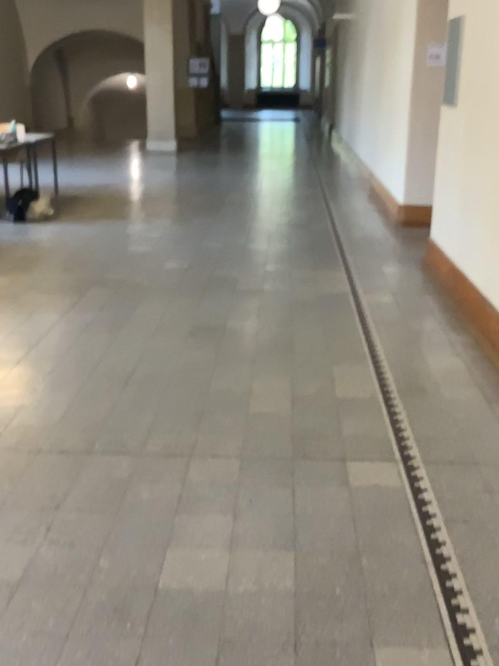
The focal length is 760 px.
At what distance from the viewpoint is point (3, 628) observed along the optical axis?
208cm

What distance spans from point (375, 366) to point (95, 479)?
1.69 meters

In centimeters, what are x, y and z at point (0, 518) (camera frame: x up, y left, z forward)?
(-62, 83, 258)

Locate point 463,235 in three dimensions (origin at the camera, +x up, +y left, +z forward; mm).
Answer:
(636, -1400, 4926)

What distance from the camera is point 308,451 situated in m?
3.06

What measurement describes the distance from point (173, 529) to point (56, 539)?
1.22 feet

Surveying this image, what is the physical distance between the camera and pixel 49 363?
3.94 metres

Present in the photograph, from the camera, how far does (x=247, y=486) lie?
2.80 m

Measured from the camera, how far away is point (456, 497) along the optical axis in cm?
273

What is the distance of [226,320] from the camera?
4.66 m

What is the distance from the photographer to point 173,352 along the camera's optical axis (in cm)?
412

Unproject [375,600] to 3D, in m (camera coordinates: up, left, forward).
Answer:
(-0.76, -0.36, 2.20)

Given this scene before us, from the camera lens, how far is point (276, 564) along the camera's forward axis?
2362 millimetres

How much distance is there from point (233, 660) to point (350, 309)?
3133mm

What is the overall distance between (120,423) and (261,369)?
2.91ft

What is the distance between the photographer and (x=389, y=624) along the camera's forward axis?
2103 mm
